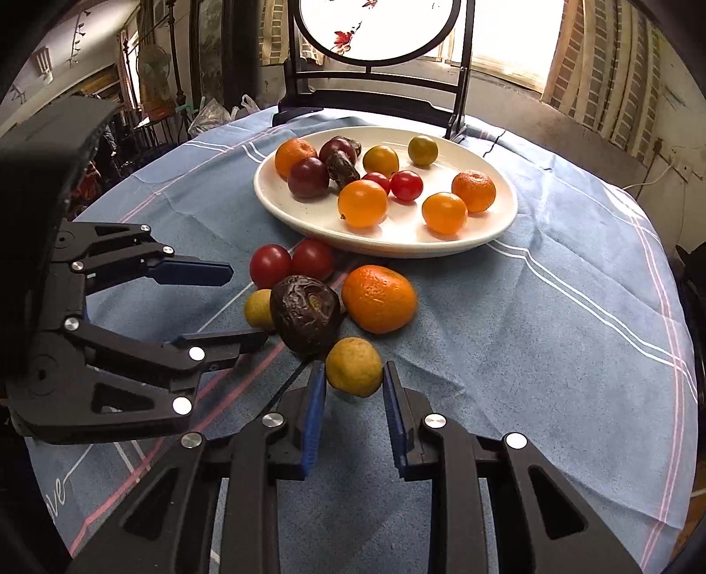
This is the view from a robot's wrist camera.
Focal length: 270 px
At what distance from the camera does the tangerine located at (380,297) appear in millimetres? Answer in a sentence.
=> The distance between the lens and the tangerine located at (380,297) is 143mm.
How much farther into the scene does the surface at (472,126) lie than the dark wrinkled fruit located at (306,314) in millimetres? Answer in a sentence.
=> The surface at (472,126) is farther from the camera than the dark wrinkled fruit located at (306,314) by 303mm.
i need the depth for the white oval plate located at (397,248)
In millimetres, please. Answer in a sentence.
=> From the lens, the white oval plate located at (397,248) is about 161mm away.
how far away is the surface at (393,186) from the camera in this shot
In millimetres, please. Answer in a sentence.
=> From where the picture was taken, the surface at (393,186) is about 229mm away.
